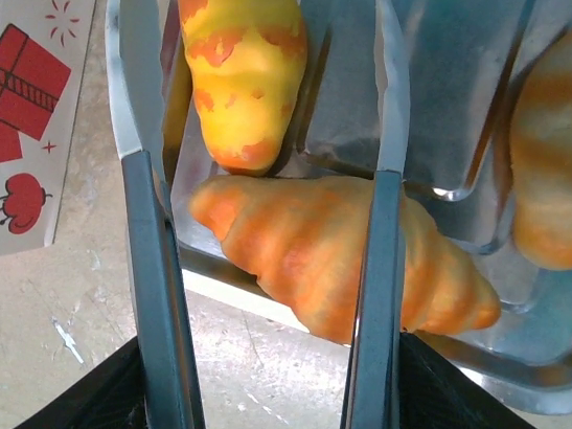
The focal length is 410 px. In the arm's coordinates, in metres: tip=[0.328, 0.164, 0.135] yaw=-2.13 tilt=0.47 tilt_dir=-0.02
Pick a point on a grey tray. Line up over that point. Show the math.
Grey tray: at (519, 385)
Where the gripper would land: (319, 284)
Error right in the picture ≈ 0.087 m
Error up in the picture ≈ -0.059 m
Picture right, in the arm's axes = (cos(yaw), sin(yaw)) = (cos(-2.13), sin(-2.13)) = (-0.531, -0.848)
Picture up, in the arm's axes = (-sin(yaw), cos(yaw)) = (0.848, -0.531)
Move = error right · picture right + error up · picture up = 0.087 · (-0.531, -0.848) + (-0.059) · (0.848, -0.531) = (-0.096, -0.042) m
New position = tip + move = (0.328, 0.164) + (-0.096, -0.042) = (0.232, 0.122) m
Distance to move = √((-0.096)² + (-0.042)²) = 0.105 m
Lined up already (within 0.02 m)? 0.105 ≥ 0.02, so no
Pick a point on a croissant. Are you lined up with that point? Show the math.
Croissant: at (330, 270)
Where the gripper would land: (319, 284)
Error right in the picture ≈ 0.004 m
Error up in the picture ≈ 0.006 m
Picture right, in the arm's axes = (cos(yaw), sin(yaw)) = (cos(-2.13), sin(-2.13)) = (-0.531, -0.848)
Picture up, in the arm's axes = (-sin(yaw), cos(yaw)) = (0.848, -0.531)
Move = error right · picture right + error up · picture up = 0.004 · (-0.531, -0.848) + 0.006 · (0.848, -0.531) = (0.003, -0.007) m
New position = tip + move = (0.328, 0.164) + (0.003, -0.007) = (0.331, 0.157) m
Distance to move = √(0.003² + (-0.007)²) = 0.008 m
Lined up (within 0.02 m)? 0.008 < 0.02, so yes
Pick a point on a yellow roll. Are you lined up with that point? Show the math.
Yellow roll: at (242, 61)
Where the gripper would land: (319, 284)
Error right in the picture ≈ -0.038 m
Error up in the picture ≈ 0.094 m
Picture right, in the arm's axes = (cos(yaw), sin(yaw)) = (cos(-2.13), sin(-2.13)) = (-0.531, -0.848)
Picture up, in the arm's axes = (-sin(yaw), cos(yaw)) = (0.848, -0.531)
Move = error right · picture right + error up · picture up = -0.038 · (-0.531, -0.848) + 0.094 · (0.848, -0.531) = (0.100, -0.018) m
New position = tip + move = (0.328, 0.164) + (0.100, -0.018) = (0.428, 0.146) m
Distance to move = √(0.100² + (-0.018)²) = 0.102 m
Lined up (within 0.02 m)? 0.102 ≥ 0.02, so no
